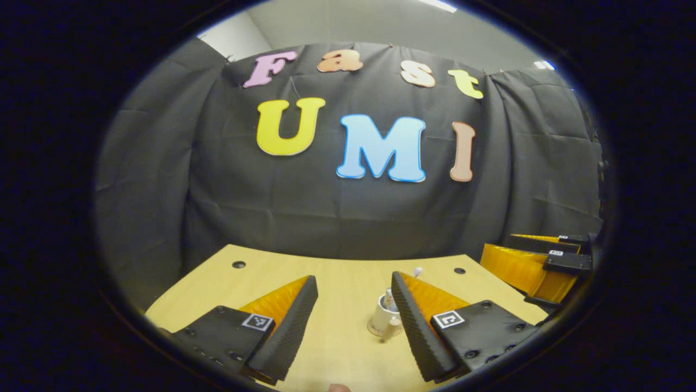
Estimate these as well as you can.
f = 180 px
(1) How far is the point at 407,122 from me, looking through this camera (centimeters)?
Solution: 64.8cm
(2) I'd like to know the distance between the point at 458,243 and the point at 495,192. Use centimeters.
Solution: 33.6cm
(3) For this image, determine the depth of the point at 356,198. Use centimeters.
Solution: 72.0cm
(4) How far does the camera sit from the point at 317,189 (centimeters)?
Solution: 71.3cm
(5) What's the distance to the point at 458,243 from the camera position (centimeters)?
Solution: 69.3cm
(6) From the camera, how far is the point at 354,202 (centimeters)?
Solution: 72.4cm
